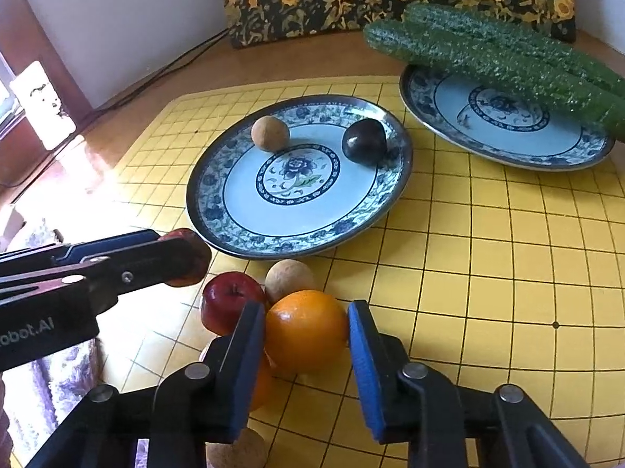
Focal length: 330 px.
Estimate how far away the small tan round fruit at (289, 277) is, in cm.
15.5
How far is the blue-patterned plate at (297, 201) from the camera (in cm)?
20.4
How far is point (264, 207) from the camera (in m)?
0.198
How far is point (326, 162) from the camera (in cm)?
21.0
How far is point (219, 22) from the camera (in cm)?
46.4
